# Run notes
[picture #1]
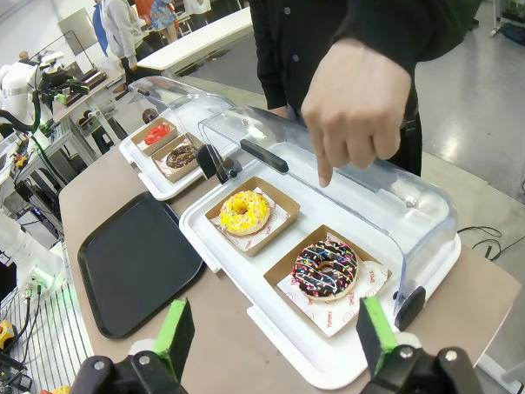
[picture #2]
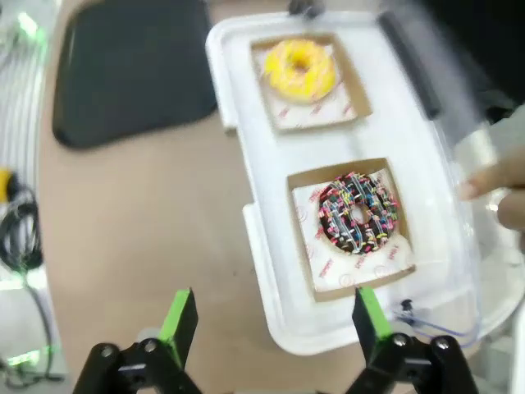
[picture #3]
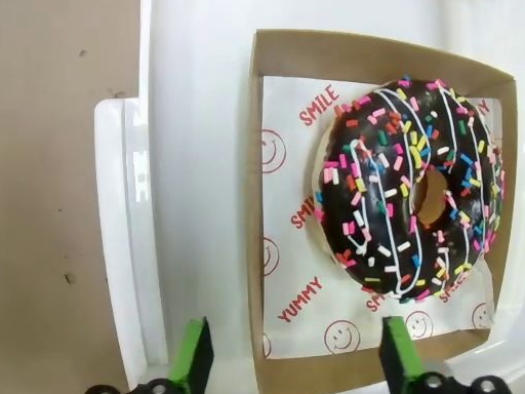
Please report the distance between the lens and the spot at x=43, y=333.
Somewhere near 0.146 m.

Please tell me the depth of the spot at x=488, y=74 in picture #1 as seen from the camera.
Somewhere near 1.690 m.

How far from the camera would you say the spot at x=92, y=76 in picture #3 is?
That's 0.134 m.

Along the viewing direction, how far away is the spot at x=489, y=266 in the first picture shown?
Looks like 0.350 m.

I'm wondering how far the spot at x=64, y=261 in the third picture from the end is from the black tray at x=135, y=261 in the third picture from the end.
roughly 0.441 m

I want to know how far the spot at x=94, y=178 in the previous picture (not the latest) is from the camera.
It's 0.332 m away.

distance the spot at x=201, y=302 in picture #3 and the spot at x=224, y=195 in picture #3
0.049 m

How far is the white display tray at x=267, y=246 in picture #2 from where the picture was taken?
0.293 m or so.

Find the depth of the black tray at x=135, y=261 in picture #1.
That's 0.647 m.

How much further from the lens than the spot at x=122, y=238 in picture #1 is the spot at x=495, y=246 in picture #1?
The spot at x=495, y=246 in picture #1 is 0.268 m farther back.

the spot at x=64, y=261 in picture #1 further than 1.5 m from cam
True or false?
False

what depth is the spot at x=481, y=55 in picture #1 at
Its depth is about 1.861 m.

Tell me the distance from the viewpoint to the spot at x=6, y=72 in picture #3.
It's about 0.128 m away.

